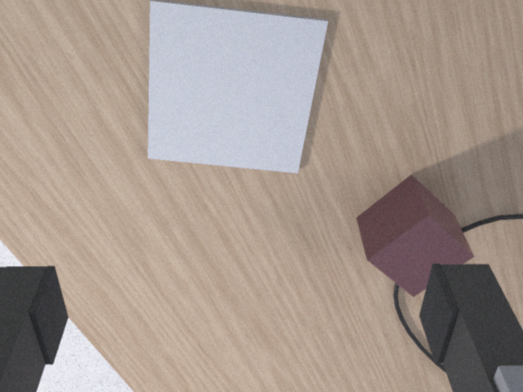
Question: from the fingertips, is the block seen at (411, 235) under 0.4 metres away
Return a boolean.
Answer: true

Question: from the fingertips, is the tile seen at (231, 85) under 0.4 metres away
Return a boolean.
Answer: true

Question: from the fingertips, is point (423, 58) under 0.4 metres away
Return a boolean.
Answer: true

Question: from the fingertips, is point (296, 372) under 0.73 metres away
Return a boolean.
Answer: true

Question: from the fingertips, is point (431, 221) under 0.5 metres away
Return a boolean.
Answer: true

